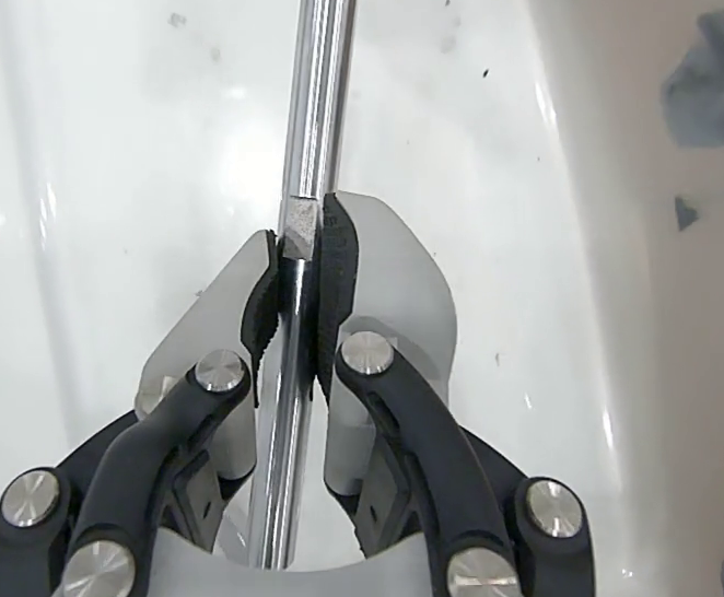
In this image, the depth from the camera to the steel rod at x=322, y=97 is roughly 12 cm.
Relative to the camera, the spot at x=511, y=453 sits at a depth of 18 cm.
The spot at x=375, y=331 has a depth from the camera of 10 cm.
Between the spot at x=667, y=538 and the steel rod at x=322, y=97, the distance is 18 cm.
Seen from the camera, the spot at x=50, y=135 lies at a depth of 16 cm.
